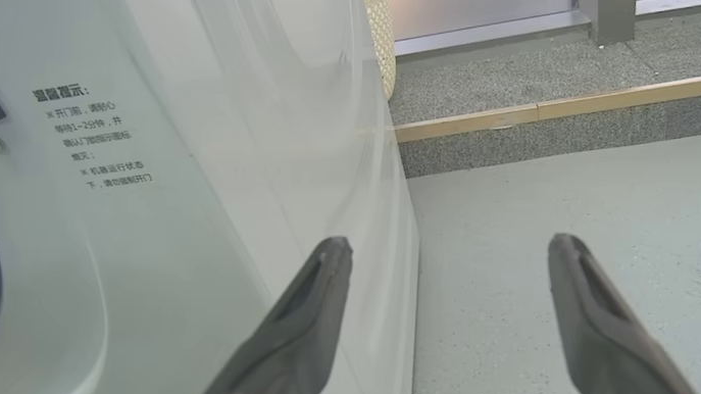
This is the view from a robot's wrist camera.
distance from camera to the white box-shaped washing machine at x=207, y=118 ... 24.5 cm
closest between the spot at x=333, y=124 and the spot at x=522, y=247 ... the spot at x=333, y=124
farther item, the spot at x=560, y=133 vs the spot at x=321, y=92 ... the spot at x=560, y=133
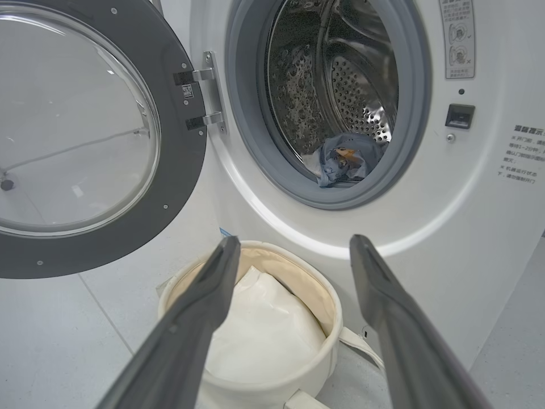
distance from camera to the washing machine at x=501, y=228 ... 25.7 cm
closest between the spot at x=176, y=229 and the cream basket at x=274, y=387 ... the cream basket at x=274, y=387
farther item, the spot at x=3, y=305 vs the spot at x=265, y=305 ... the spot at x=3, y=305
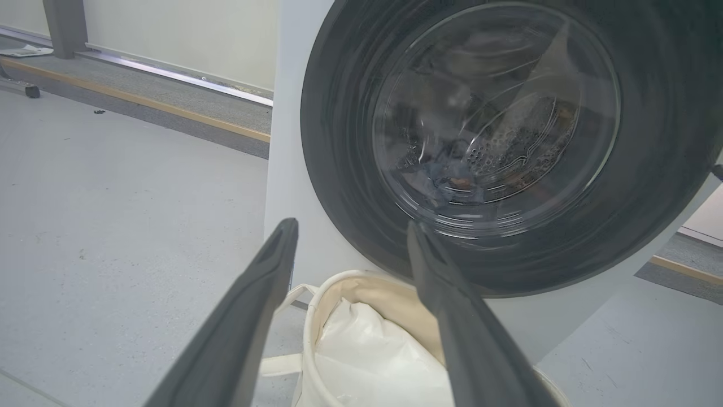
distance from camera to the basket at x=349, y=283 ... 51.7 cm
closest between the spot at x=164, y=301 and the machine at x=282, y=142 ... the machine at x=282, y=142
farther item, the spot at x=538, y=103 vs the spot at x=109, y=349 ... the spot at x=109, y=349
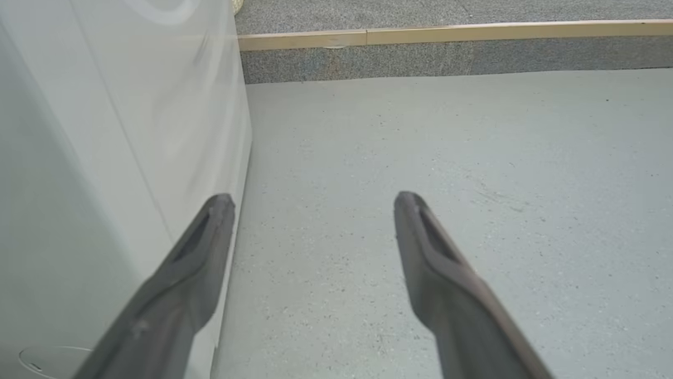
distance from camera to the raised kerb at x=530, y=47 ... 89.1 cm
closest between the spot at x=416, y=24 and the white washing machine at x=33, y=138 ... the white washing machine at x=33, y=138
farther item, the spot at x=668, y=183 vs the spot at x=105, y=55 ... the spot at x=668, y=183
